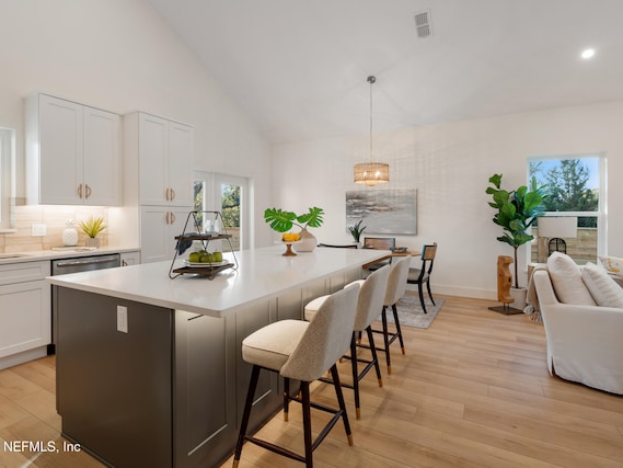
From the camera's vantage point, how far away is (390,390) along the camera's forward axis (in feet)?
8.25

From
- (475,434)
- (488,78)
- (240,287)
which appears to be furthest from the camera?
(488,78)

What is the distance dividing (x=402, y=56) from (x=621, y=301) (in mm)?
3403

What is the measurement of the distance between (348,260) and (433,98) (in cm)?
345

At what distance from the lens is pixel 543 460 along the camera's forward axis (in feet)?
5.88

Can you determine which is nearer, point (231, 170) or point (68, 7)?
point (68, 7)

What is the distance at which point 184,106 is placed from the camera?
16.4 ft

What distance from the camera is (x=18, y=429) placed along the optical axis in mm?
2057

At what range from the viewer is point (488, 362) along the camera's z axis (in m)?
3.02

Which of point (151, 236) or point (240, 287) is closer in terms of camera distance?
point (240, 287)

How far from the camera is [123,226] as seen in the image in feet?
13.3

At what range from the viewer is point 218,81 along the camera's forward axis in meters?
5.52

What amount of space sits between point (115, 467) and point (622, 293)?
11.3 feet

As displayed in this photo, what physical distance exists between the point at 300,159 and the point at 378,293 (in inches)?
193

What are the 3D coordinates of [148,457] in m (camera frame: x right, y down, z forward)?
(-0.73, 1.00, 1.57)

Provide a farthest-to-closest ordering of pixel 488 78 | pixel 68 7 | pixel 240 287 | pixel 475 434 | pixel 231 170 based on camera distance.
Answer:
pixel 231 170 > pixel 488 78 > pixel 68 7 > pixel 475 434 > pixel 240 287

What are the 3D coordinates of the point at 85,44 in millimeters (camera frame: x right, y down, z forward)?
(-2474, -2079, 3850)

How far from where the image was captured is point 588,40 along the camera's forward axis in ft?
12.1

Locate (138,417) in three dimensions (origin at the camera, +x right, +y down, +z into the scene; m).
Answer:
(-0.79, 0.83, 1.60)

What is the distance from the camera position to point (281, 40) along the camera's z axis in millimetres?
4510

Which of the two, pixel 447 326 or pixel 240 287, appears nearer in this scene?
pixel 240 287

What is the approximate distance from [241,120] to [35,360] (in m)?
4.47

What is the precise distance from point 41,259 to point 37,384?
3.41ft
